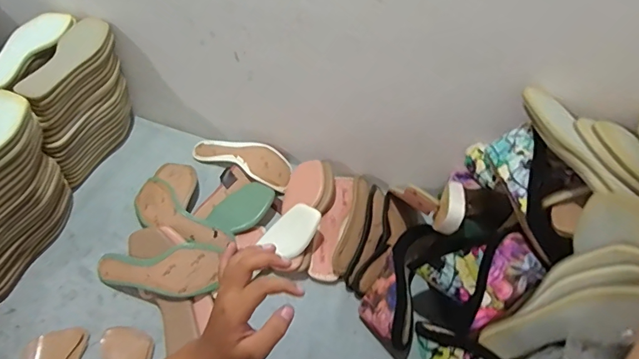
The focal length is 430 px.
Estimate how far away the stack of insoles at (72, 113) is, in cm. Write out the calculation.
Edges: (93, 17), (74, 188)
Real span ≈ 34.1 cm
Apparent span = √((93 − 74)² + (188 − 17)²) = 172 px
Distance from the camera = focal length × real span / apparent span = 430 × 34.1 / 172 = 85.2 cm
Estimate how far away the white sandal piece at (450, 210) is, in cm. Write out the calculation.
Edges: (461, 183), (441, 233)
Real span ≈ 8.3 cm
Apparent span = √((461 − 441)² + (233 − 183)²) = 54 px
Distance from the camera = focal length × real span / apparent span = 430 × 8.3 / 54 = 66.1 cm
